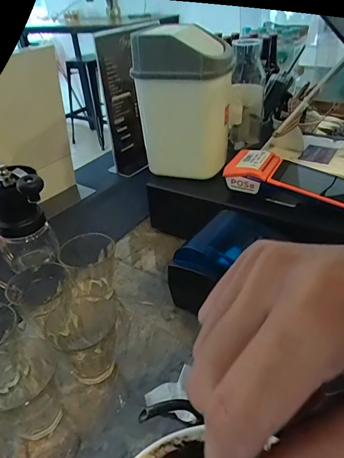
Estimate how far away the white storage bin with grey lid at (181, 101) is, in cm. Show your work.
Edge pixels: (184, 23), (183, 178)
Real size: about 24.1 cm
Size in pixels = sqrt((184 - 183)^2 + (178 - 23)^2) = 155 px
Focal length: about 360 px
Depth = focal length * real size / size in pixels = 360 * 24.1 / 155 = 56.0 cm
